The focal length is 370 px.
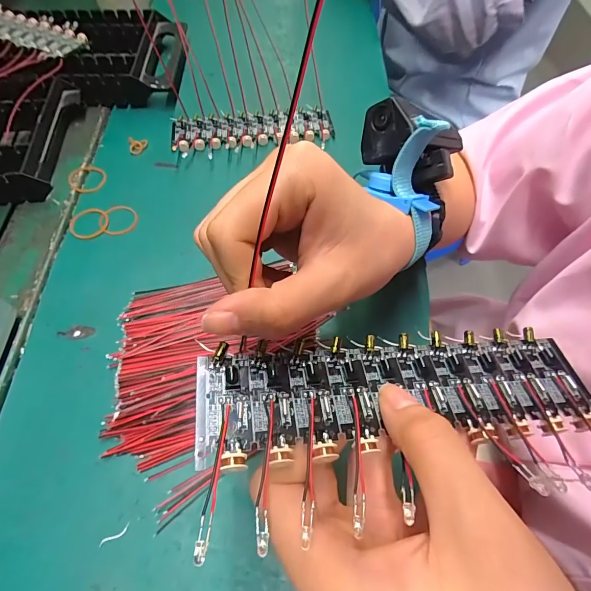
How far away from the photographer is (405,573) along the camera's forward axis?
9.9cm

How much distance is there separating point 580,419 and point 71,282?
0.332 metres

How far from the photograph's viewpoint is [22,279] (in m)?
0.288

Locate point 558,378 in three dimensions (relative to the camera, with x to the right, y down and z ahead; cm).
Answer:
(11.7, 3.7, 16.3)

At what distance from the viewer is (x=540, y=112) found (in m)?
0.257

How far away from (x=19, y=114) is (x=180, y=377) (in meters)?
0.323

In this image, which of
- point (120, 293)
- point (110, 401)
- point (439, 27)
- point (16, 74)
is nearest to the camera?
point (110, 401)

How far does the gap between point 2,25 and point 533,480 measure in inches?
22.96

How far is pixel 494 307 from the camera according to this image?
40.5 centimetres

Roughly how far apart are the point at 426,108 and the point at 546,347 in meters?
0.629

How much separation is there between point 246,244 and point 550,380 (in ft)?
0.472

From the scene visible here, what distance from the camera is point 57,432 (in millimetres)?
237

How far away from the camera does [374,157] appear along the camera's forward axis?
198 mm

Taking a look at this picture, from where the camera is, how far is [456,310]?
0.438 metres

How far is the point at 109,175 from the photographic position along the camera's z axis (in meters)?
0.348

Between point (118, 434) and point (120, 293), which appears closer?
point (118, 434)

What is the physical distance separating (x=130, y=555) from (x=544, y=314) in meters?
0.277

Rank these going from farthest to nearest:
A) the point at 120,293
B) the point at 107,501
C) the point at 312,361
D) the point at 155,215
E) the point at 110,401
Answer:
the point at 155,215, the point at 120,293, the point at 110,401, the point at 107,501, the point at 312,361

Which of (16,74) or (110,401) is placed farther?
(16,74)

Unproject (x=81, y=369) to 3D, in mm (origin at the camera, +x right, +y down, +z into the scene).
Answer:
(-151, 52, 258)

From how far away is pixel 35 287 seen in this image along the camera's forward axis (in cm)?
28.6

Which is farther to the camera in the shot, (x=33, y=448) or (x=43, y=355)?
(x=43, y=355)

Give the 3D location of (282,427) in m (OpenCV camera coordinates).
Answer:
(-0.005, 0.047, 0.131)
